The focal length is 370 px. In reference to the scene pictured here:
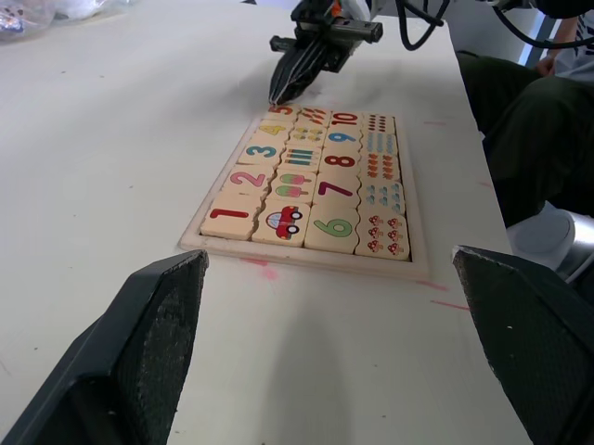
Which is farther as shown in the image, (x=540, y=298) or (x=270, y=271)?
(x=270, y=271)

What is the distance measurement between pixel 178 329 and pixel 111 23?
2.227 feet

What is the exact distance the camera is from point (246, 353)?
0.484 feet

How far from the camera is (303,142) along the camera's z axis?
11.23 inches

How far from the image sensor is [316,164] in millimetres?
261

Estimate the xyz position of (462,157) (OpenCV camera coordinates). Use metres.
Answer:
(0.129, -0.052, 0.285)

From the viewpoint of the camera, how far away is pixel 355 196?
0.759 feet

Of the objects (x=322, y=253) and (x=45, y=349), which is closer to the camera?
(x=45, y=349)

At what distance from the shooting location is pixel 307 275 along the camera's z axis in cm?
18.1

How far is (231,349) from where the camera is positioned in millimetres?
148

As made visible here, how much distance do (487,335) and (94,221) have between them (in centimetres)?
20.2

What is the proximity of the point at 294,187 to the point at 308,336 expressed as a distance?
0.353ft

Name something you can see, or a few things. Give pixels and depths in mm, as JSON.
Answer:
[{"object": "board", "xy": [316, 184], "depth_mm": 241}]

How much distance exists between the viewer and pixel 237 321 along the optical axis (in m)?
0.159

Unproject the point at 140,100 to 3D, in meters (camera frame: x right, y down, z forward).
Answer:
(-0.150, -0.117, 0.345)

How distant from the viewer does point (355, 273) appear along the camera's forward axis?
183 millimetres

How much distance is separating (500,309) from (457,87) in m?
0.399

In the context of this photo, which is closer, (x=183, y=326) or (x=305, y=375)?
(x=183, y=326)
